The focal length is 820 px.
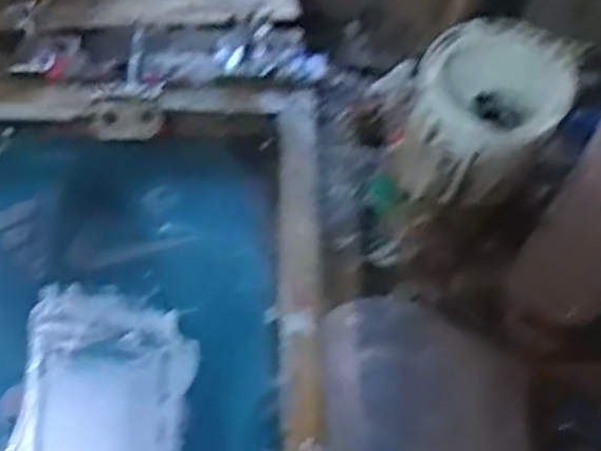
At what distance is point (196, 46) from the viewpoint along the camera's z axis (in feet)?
2.71

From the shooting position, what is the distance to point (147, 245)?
0.71 meters

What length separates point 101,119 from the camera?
2.353 feet

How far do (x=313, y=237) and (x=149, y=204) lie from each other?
155mm

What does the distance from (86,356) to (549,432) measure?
375 millimetres

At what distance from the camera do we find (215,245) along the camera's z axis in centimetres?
71.8

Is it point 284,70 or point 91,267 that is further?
point 284,70

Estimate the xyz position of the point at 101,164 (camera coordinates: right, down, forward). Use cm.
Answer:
(-18.1, -5.4, 73.4)

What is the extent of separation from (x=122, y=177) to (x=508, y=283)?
1.123 feet

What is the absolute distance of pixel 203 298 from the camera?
2.258 ft

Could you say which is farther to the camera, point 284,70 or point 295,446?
point 284,70

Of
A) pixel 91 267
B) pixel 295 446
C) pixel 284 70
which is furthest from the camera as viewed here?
pixel 284 70

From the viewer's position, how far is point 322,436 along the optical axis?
1.939 ft

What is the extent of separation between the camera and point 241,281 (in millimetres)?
698

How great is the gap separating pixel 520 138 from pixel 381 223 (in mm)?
155

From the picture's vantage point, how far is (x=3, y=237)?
2.271 feet

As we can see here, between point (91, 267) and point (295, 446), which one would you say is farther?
point (91, 267)

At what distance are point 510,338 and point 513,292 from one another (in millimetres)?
50

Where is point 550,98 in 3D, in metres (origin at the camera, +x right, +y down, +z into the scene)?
(0.183, -0.091, 0.655)

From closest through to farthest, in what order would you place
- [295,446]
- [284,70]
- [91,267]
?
[295,446]
[91,267]
[284,70]

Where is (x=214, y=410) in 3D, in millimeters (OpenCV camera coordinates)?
(-69, 148, 639)

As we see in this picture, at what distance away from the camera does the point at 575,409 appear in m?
0.66

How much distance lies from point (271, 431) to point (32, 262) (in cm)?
25.1
